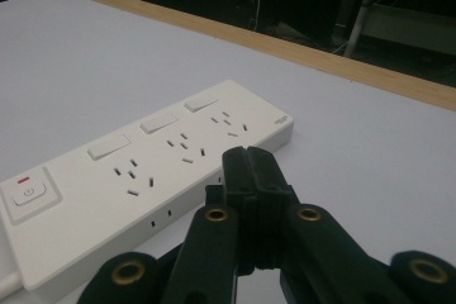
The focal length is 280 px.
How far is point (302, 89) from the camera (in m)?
0.315
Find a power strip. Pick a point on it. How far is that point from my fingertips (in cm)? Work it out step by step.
Where the fingertips would meet: pixel (236, 167), depth ≈ 11.2 cm
Power strip: pixel (138, 177), depth ≈ 18.9 cm
Ahead = object depth - fingertip depth = 18.9 - 11.2 = 7.7 cm
Right of the fingertips ≈ -6.1 cm
Down from the fingertips ≈ 1.1 cm
Distance = √(ahead² + right² + down²) = √(7.7² + (-6.1)² + 1.1²) = 9.9 cm
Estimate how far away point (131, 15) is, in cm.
47.4
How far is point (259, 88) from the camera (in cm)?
31.6
